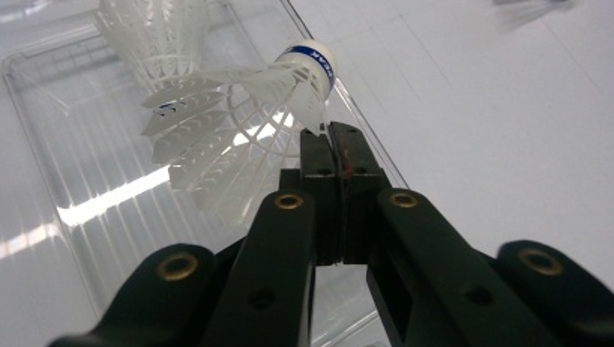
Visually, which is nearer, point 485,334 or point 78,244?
point 485,334

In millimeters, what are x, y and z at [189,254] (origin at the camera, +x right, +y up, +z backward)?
(-23, -16, -64)

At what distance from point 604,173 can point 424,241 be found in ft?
0.902

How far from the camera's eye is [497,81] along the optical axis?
258 millimetres

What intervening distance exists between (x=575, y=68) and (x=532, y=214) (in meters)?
0.144

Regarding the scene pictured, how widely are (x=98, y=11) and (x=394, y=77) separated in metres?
0.192

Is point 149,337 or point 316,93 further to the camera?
point 316,93

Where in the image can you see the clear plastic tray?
[102,165]

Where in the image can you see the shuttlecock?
[240,104]

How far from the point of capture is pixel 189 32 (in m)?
0.183

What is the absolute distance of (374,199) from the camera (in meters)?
0.081

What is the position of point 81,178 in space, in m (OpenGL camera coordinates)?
(-0.136, -0.003, -0.197)

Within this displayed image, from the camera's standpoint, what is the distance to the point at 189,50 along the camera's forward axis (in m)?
0.184

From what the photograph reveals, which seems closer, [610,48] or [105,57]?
[105,57]

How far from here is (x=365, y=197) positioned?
0.087m

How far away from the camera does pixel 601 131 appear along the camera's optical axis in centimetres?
25.7

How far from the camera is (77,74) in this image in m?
0.215

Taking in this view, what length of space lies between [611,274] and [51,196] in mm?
368

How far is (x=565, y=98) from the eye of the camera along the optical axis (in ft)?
0.858
